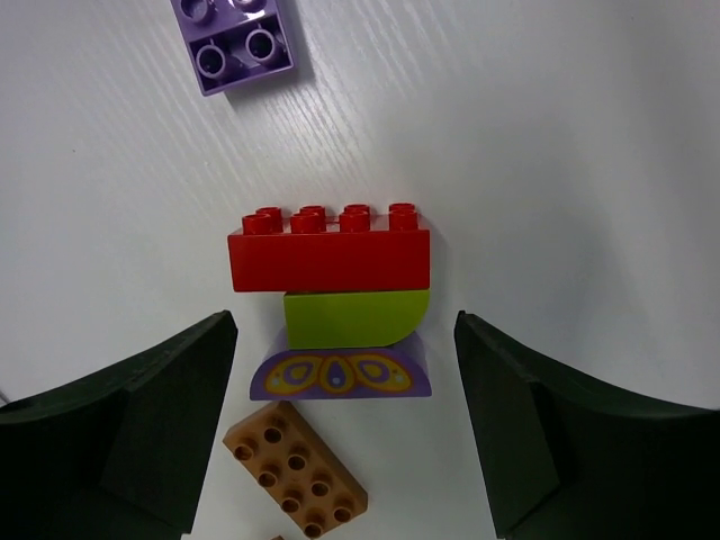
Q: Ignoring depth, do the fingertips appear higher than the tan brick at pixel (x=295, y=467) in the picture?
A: Yes.
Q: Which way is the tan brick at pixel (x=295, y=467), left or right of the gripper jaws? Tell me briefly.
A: Left, as far as I can tell.
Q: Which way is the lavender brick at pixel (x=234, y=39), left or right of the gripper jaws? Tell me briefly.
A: Left, as far as I can tell.
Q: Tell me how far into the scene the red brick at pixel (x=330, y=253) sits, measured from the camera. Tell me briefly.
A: Looks like 0.139 m.
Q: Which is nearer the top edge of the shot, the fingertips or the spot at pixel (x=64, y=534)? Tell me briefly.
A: The fingertips are closer to the top edge than the spot at pixel (x=64, y=534).
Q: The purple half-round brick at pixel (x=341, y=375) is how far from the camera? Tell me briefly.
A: About 0.149 m from the camera.
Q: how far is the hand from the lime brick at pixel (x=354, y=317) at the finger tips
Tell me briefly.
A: About 0.007 m from the lime brick at pixel (x=354, y=317).
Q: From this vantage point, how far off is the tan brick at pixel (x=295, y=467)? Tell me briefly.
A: Roughly 0.186 m from the viewpoint.
